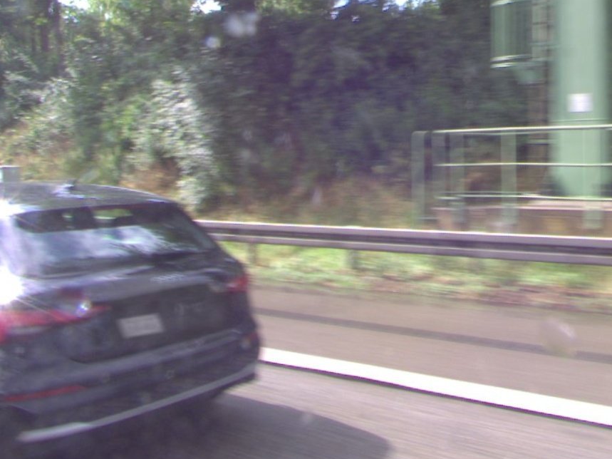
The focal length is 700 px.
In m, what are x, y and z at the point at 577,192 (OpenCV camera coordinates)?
(3.95, -0.50, 9.75)

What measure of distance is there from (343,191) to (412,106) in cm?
224

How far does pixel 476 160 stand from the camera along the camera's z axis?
41.6 feet

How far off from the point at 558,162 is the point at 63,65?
2204cm

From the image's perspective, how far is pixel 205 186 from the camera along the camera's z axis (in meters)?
16.2

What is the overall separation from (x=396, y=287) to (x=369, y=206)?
4893mm

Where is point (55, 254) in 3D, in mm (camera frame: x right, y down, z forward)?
(-1103, 98, 3372)

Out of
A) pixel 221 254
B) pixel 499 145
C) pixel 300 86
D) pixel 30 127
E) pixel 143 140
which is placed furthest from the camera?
pixel 30 127

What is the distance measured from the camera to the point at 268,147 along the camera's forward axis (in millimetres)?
15421

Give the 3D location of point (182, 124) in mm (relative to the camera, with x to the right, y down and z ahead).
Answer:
(-3051, -2553, 18093)

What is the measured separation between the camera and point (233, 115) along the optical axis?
1620cm

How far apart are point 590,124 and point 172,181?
37.4ft

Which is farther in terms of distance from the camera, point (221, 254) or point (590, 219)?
point (590, 219)

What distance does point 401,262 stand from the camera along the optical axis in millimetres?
10002

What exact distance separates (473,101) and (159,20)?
47.5ft

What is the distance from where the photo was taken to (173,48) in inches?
891

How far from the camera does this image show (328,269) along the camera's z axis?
1041cm

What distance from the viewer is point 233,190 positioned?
51.3 feet

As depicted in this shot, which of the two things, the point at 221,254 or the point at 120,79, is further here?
the point at 120,79

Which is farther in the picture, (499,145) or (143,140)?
(143,140)

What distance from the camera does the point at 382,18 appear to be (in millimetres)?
16808

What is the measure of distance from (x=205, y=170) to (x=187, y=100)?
1728 millimetres

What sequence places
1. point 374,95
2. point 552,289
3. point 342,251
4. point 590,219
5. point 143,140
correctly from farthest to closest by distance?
point 143,140
point 374,95
point 342,251
point 590,219
point 552,289
